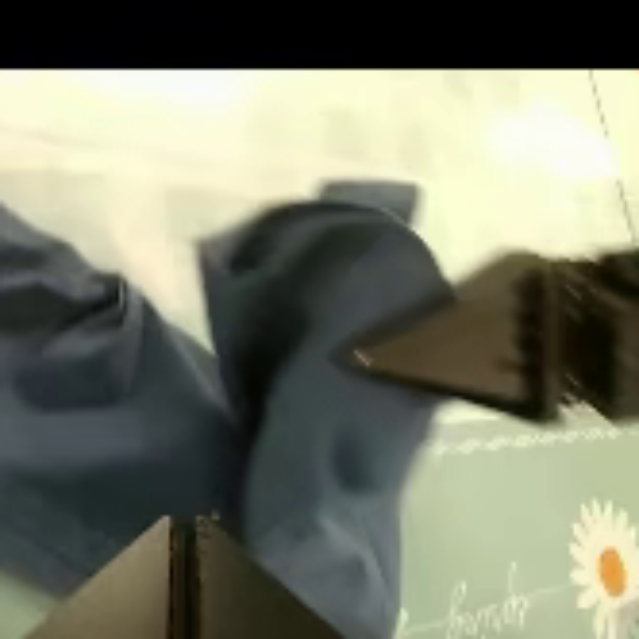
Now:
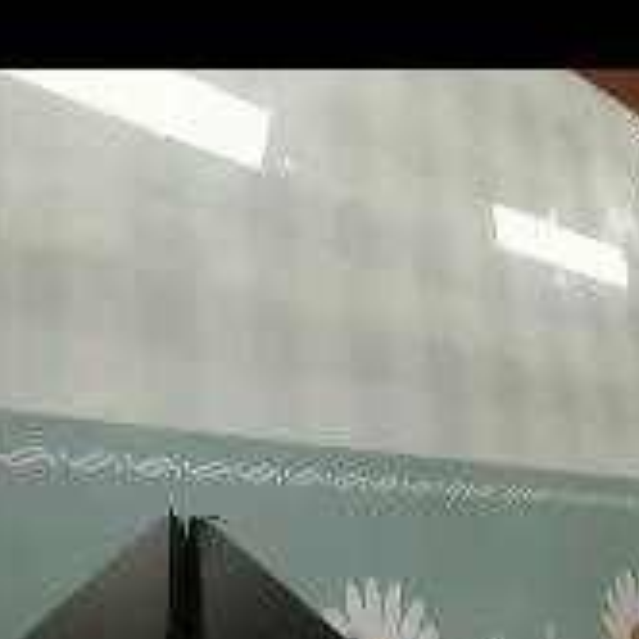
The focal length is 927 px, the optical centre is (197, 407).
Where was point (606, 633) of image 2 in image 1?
[572, 562]
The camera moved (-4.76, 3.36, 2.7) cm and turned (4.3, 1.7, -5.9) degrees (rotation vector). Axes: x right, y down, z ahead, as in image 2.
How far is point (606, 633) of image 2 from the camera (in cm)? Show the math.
Same point in image 1: (572, 562)
Lens distortion: small
Without the rotation = (572, 562) rotated by (-4.3, -1.7, 5.9) degrees = (525, 669)
Shift in x = 525 - 606 = -81 px
Pixels from centre = 525 - 197 = 328 px
Depth = (focal length * move right - pixels from centre * move ahead) / shift = (927 * (-4.76) - 328 * 2.7) / (-81) = (-4412.52 - 885.6) / (-81) = -5298.12 / (-81) = 65.4 cm
